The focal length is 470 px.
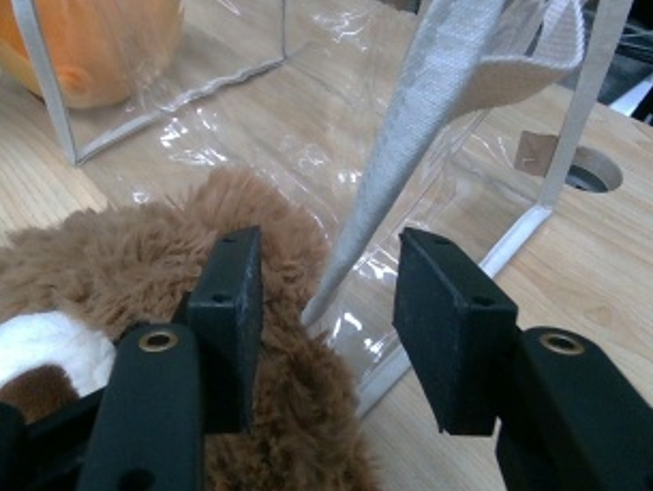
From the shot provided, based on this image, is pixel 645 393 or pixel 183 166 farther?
pixel 183 166

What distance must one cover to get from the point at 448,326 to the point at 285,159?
251 mm

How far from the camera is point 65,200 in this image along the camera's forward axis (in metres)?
0.276

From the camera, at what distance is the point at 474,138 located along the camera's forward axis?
1.136 feet

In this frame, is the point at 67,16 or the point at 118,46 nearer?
the point at 67,16

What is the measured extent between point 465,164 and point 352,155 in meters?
0.077

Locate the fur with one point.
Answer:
[46, 279]

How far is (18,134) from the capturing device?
1.028 ft

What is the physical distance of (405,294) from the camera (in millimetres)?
104

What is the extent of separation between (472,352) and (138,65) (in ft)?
1.089

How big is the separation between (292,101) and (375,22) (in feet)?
0.512

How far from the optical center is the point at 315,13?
455 millimetres

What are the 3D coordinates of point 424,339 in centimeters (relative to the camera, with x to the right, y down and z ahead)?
(1.9, 1.8, 9.1)

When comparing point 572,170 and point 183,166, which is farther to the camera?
point 572,170

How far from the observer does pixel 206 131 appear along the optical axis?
32.8 centimetres

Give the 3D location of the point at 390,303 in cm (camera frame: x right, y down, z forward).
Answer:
(3.3, 3.0, 24.8)

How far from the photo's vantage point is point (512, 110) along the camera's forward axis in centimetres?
37.3

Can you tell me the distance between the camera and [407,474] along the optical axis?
0.196 m
